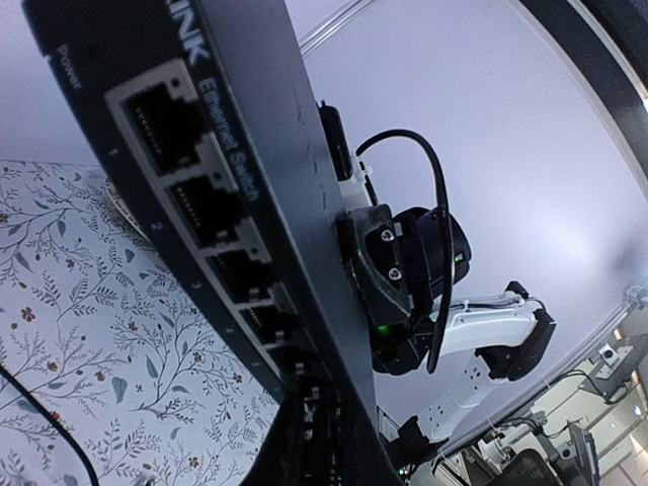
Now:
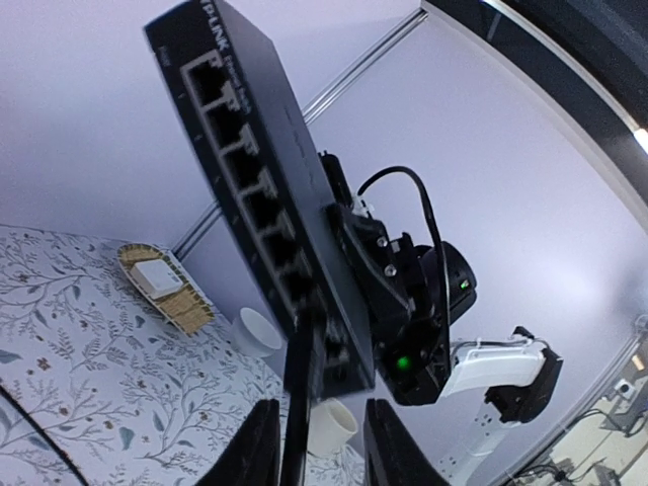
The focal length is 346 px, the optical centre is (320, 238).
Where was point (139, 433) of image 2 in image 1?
[132, 382]
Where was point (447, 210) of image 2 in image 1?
[454, 150]
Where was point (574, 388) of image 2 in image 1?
[560, 346]
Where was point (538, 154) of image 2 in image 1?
[552, 107]
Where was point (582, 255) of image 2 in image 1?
[584, 216]
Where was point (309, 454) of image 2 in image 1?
hidden
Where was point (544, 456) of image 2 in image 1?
[524, 409]
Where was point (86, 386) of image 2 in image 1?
[75, 334]
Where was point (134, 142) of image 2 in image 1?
hidden
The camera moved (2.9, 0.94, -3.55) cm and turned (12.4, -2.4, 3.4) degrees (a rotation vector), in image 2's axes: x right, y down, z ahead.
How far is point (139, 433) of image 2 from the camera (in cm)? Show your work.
In image 1: (132, 382)
Lens distortion: too large to triangulate
Depth ≈ 32.4 cm
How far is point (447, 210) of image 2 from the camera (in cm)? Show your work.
In image 1: (454, 150)
Lens distortion: too large to triangulate
Depth ≈ 77.0 cm
